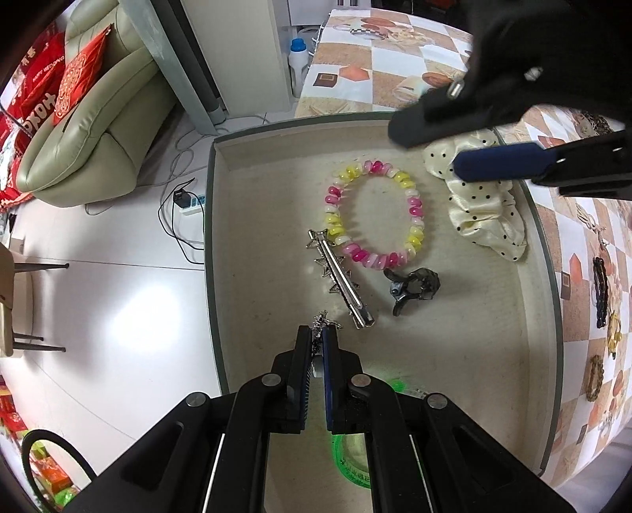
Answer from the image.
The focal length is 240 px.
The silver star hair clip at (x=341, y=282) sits 13 cm from the camera.
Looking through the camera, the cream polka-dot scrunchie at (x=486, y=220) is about 12 cm away.
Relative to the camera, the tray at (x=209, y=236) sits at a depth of 12 cm.
